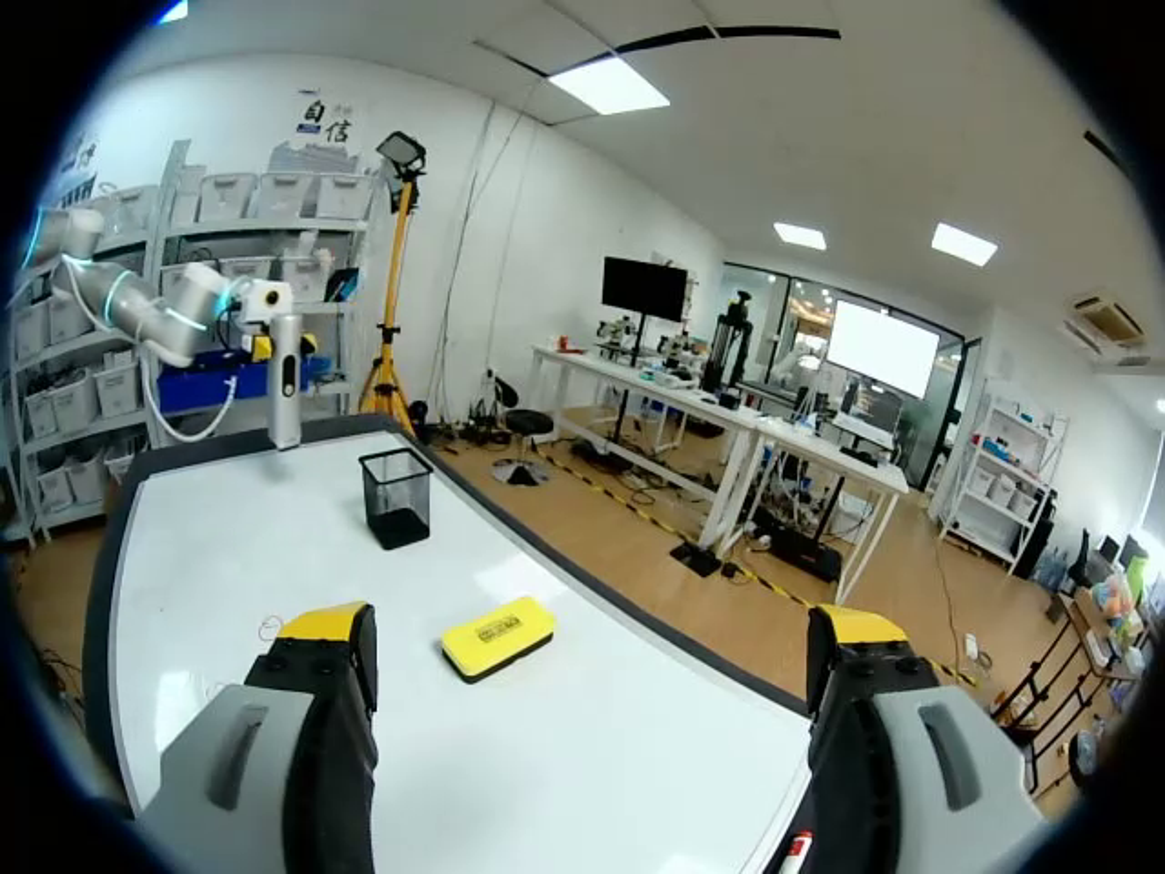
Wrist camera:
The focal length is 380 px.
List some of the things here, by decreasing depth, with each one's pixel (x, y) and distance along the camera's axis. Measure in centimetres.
1. black monitor: [647, 288], 237.0 cm
2. black stool: [525, 425], 212.2 cm
3. white desk: [745, 452], 176.5 cm
4. yellow tripod: [383, 392], 167.8 cm
5. white desk: [883, 439], 152.2 cm
6. white display screen: [896, 354], 146.4 cm
7. white desk: [887, 481], 130.1 cm
8. black mesh pen holder: [397, 481], 39.5 cm
9. yellow whiteboard eraser: [477, 649], 29.3 cm

